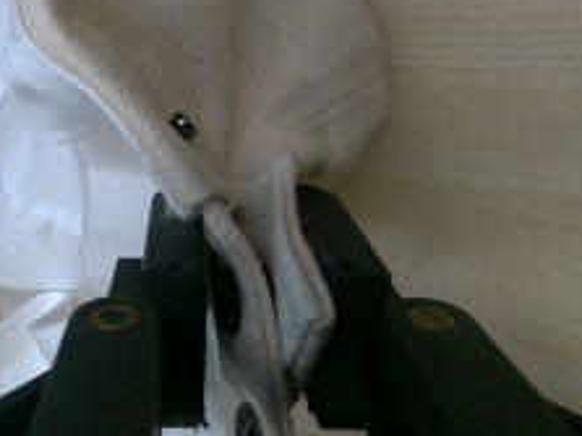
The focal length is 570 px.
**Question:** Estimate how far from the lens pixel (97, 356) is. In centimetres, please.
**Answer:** 6.3 cm.

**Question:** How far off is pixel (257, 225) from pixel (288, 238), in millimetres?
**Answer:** 8 mm.

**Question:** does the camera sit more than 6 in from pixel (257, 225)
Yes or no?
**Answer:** No.

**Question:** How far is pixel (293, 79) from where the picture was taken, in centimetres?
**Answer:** 10.6 cm.

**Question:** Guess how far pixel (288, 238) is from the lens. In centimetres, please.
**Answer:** 8.3 cm.

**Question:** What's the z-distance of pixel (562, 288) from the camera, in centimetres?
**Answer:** 15.1 cm.

